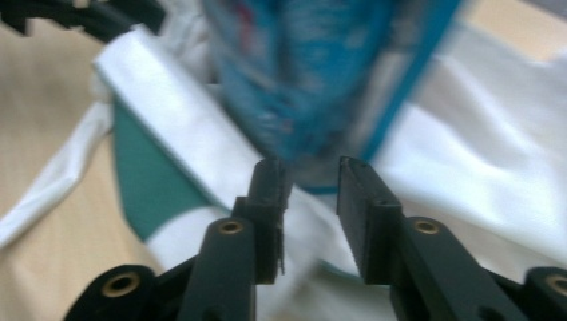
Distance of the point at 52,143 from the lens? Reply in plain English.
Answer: Maybe 0.225 m.
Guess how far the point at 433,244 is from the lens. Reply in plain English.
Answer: Around 0.063 m.
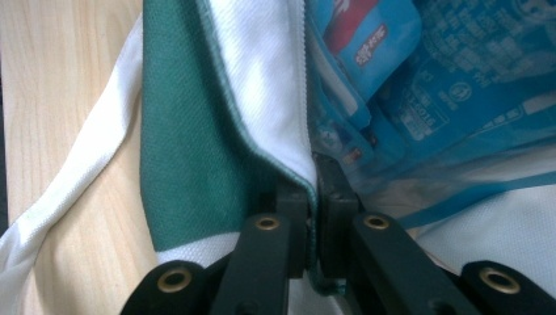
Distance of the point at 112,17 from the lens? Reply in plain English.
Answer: Maybe 0.194 m.
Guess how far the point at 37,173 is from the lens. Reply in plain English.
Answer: Around 0.152 m.
